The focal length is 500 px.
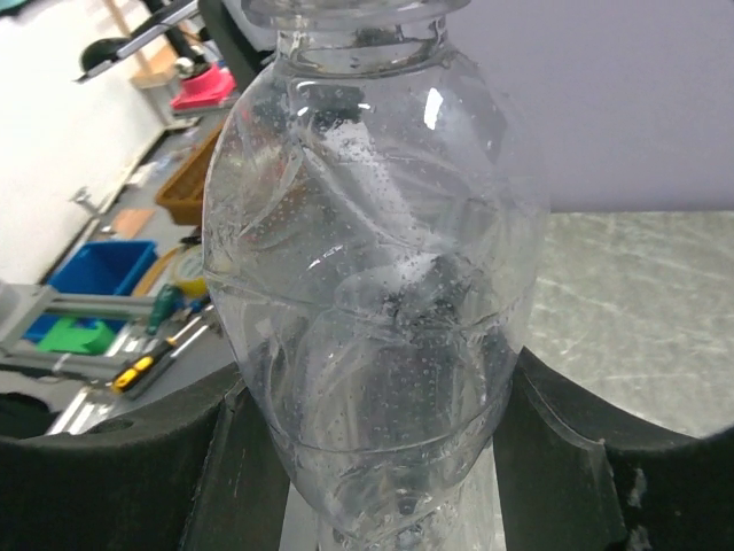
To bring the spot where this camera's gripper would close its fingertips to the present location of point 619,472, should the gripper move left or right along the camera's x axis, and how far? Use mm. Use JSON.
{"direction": "right", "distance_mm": 17}

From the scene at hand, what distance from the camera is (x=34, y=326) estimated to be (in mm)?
981

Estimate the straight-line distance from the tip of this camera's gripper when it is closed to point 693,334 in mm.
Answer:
566

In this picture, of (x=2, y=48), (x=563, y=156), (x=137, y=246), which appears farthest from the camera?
(x=2, y=48)

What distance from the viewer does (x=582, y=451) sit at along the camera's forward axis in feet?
0.195

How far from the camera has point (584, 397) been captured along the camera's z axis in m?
0.088

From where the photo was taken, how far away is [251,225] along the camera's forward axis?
0.275 feet

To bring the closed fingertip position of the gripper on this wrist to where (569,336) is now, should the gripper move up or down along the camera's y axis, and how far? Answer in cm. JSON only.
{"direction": "down", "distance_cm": 6.0}

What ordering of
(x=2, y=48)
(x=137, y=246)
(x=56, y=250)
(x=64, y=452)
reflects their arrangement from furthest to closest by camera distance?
1. (x=56, y=250)
2. (x=2, y=48)
3. (x=137, y=246)
4. (x=64, y=452)

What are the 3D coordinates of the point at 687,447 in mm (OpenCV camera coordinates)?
(28, 15, 40)

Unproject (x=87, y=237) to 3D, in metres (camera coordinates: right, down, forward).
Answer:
(-1.412, -0.196, 2.666)

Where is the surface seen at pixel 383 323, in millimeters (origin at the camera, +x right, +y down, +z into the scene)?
(3, 8, 81)

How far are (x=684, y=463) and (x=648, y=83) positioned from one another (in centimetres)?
70.4

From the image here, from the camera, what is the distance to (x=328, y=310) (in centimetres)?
8.1

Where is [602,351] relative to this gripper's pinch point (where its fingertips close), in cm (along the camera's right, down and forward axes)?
(28.0, 7.6, 43.5)

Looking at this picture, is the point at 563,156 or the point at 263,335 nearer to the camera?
the point at 263,335

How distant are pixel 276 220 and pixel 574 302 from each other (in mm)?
636

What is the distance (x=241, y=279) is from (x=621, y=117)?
706 mm

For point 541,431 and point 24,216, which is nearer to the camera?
point 541,431

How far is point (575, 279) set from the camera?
0.669 meters

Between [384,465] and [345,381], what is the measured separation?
0.021m

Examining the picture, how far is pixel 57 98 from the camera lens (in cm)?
247.2

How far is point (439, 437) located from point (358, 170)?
0.051 meters

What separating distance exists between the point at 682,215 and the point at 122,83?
9.805 ft

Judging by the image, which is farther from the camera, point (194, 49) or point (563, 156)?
point (194, 49)

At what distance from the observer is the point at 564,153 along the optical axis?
2.345 ft

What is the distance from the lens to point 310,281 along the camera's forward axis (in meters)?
0.081
